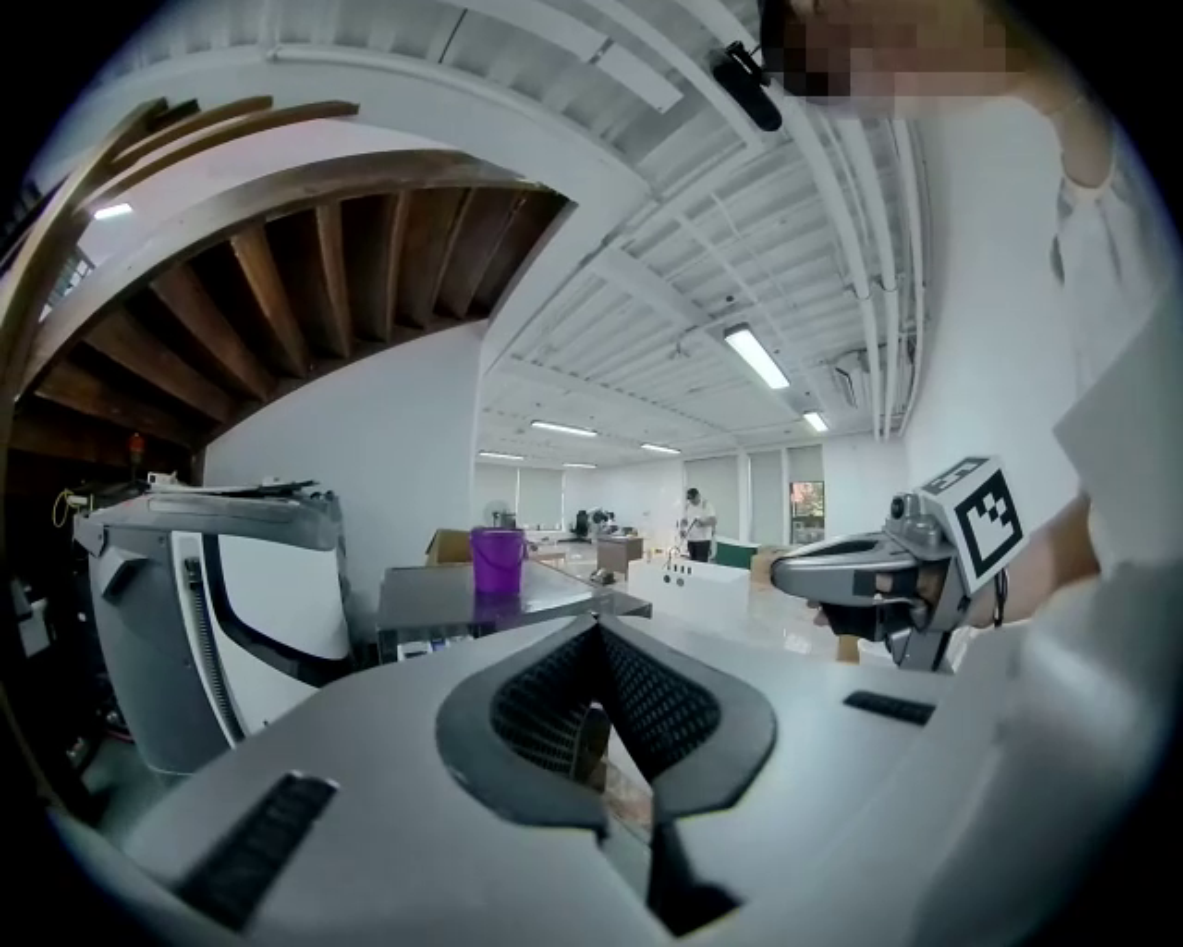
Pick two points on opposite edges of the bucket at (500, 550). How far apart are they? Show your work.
Real size: about 14.2 cm
Edge pixels: (474, 561), (524, 561)
Size in the image = 524 - 474 = 50 px
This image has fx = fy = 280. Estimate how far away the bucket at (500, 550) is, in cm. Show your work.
Depth = focal length * real size / size in the image = 280 * 14.2 / 50 = 79.5 cm
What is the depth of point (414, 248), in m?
0.98
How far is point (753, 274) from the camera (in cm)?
149.6
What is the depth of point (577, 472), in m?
6.55
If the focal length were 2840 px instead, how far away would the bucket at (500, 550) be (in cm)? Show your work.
Depth = focal length * real size / size in the image = 2840 * 14.2 / 50 = 806.6 cm
